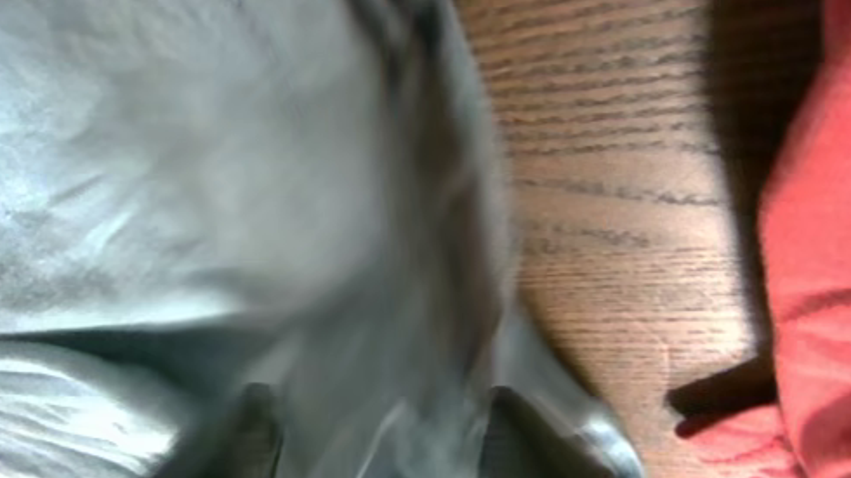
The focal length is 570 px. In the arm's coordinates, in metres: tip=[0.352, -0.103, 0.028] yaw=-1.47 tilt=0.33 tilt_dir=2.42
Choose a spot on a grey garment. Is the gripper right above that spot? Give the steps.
Grey garment: at (165, 181)
Where the gripper would land: (412, 283)
Error right in the picture ≈ -0.055 m
Error up in the picture ≈ 0.016 m
Picture right, in the arm's axes = (cos(yaw), sin(yaw)) = (cos(-1.47), sin(-1.47)) = (0.101, -0.995)
Picture up, in the arm's axes = (-sin(yaw), cos(yaw)) = (0.995, 0.101)
Move = error right × picture right + error up × picture up = -0.055 × (0.101, -0.995) + 0.016 × (0.995, 0.101) = (0.010, 0.056) m
Target = tip + move = (0.352, -0.103) + (0.010, 0.056) = (0.362, -0.047) m
Distance to move = √(0.010² + 0.056²) = 0.057 m
Lined up (within 0.02 m)? 0.057 ≥ 0.02, so no
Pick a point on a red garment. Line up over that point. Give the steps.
Red garment: at (834, 449)
Where the gripper would land: (412, 283)
Error right in the picture ≈ 0.079 m
Error up in the picture ≈ -0.009 m
Picture right, in the arm's axes = (cos(yaw), sin(yaw)) = (cos(-1.47), sin(-1.47)) = (0.101, -0.995)
Picture up, in the arm's axes = (-sin(yaw), cos(yaw)) = (0.995, 0.101)
Move = error right × picture right + error up × picture up = 0.079 × (0.101, -0.995) + (-0.009) × (0.995, 0.101) = (-0.001, -0.080) m
Target = tip + move = (0.352, -0.103) + (-0.001, -0.080) = (0.351, -0.183) m
Distance to move = √((-0.001)² + (-0.080)²) = 0.080 m
Lined up already (within 0.02 m)? 0.080 ≥ 0.02, so no
